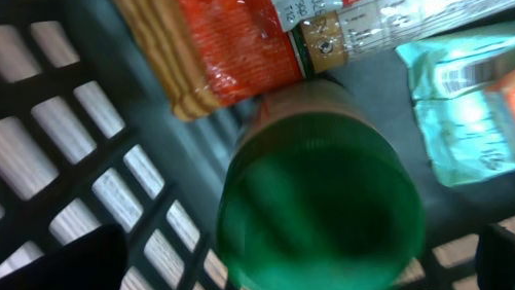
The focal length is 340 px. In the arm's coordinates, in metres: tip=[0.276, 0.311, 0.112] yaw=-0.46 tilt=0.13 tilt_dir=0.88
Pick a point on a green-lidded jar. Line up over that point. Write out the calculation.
Green-lidded jar: pixel (320, 238)
Where the gripper would land: (291, 242)
Error right in the picture ≈ 0.008 m
Error up in the picture ≈ 0.002 m
Picture right, in the arm's axes = (cos(yaw), sin(yaw)) = (cos(-0.46), sin(-0.46)) = (0.896, -0.444)
Picture up, in the arm's axes = (-sin(yaw), cos(yaw)) = (0.444, 0.896)
Move = error right × picture right + error up × picture up = 0.008 × (0.896, -0.444) + 0.002 × (0.444, 0.896) = (0.008, -0.002) m
Goal = tip + move = (0.276, 0.311) + (0.008, -0.002) = (0.284, 0.309) m
Length of the move = √(0.008² + (-0.002)²) = 0.008 m
Lined up already (within 0.02 m)? 0.008 < 0.02, so yes
